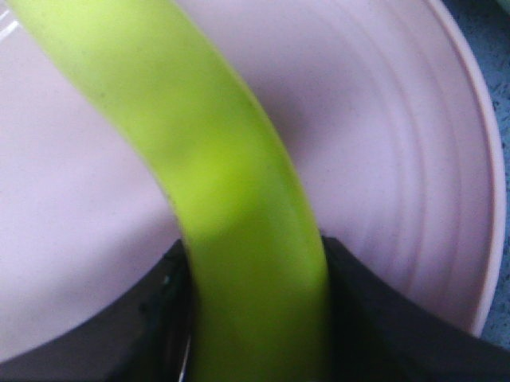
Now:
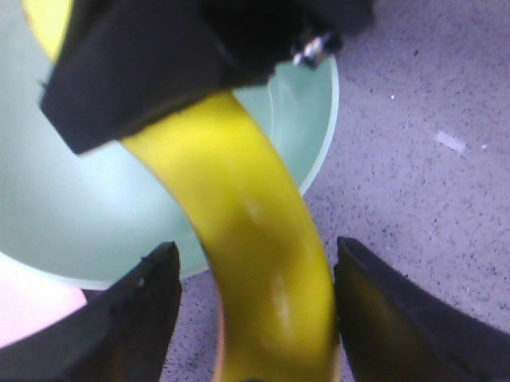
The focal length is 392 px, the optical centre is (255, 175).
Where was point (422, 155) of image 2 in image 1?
out of view
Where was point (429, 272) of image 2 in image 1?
out of view
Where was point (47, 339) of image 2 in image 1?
on the gripper
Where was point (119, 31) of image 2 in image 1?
out of view
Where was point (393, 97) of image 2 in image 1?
out of view
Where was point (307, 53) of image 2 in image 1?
moved
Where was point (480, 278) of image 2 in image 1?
out of view
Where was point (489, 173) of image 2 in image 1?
out of view
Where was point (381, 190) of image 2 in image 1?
out of view
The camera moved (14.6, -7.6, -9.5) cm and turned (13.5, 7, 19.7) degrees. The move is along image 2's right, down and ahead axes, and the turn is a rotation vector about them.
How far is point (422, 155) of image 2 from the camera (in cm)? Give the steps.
Same point in image 1: out of view, so can't triangulate
Depth ≈ 29.2 cm
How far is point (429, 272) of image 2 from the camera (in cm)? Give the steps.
Same point in image 1: out of view, so can't triangulate
Depth ≈ 25.9 cm
